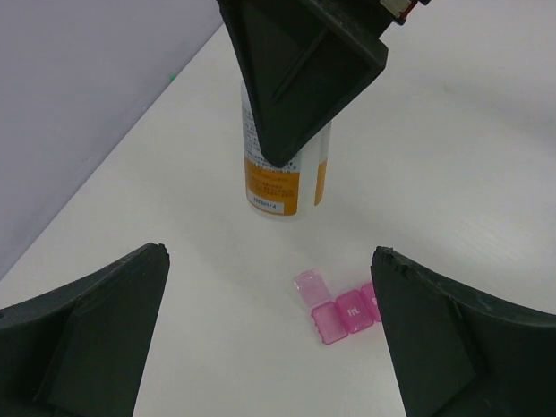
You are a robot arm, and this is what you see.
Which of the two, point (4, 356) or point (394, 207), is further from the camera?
Point (394, 207).
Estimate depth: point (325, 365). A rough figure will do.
~37 centimeters.
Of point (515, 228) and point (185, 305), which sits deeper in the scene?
Point (185, 305).
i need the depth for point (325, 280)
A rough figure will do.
~39 centimeters.
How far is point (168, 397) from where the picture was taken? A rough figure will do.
~40 centimeters.
